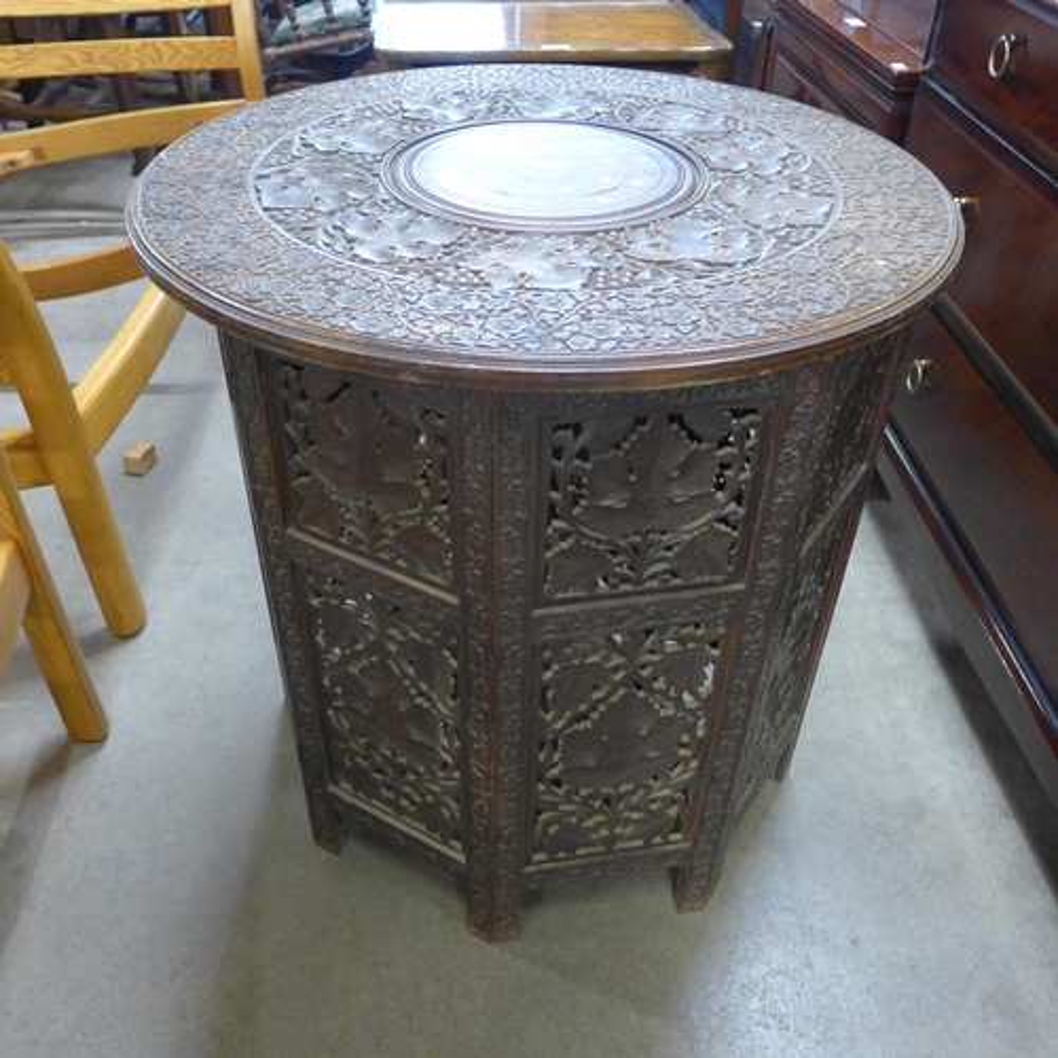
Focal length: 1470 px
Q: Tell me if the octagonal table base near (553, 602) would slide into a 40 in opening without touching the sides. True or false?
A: true
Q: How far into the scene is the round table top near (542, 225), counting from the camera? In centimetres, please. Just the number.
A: 109.6
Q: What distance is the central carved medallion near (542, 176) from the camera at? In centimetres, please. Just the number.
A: 117.8
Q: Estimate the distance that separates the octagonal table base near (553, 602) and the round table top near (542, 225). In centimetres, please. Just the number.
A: 28.2
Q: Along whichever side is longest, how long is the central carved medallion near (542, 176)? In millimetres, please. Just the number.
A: 263
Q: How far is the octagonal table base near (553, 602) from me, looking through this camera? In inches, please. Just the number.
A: 43.4
